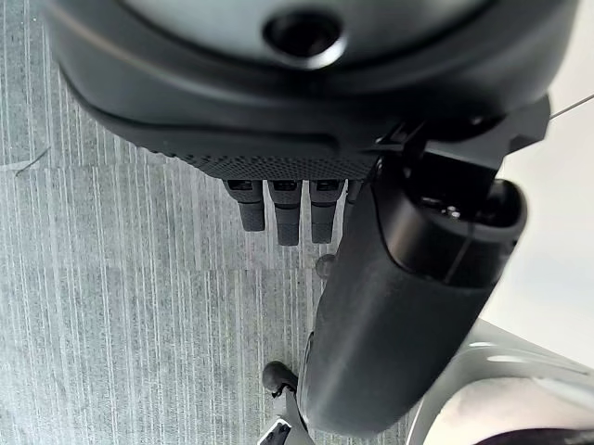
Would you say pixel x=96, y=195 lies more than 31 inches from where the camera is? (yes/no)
no
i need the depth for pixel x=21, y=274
around 23.8 inches
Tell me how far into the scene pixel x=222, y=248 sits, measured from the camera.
around 22.8 inches
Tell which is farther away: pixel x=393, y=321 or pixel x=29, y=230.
pixel x=29, y=230
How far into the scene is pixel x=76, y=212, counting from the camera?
around 23.3 inches
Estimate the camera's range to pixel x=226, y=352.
around 23.3 inches
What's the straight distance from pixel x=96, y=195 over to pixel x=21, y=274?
around 9.8 inches
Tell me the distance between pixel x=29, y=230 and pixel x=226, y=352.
around 19.6 inches
